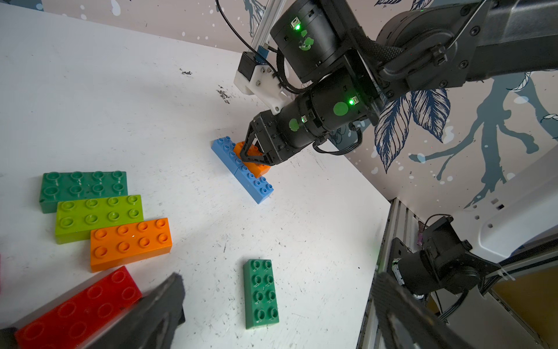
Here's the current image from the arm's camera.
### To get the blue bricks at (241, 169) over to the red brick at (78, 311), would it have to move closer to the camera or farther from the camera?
closer

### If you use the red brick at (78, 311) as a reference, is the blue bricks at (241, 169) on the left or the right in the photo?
right

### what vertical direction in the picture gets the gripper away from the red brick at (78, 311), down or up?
up

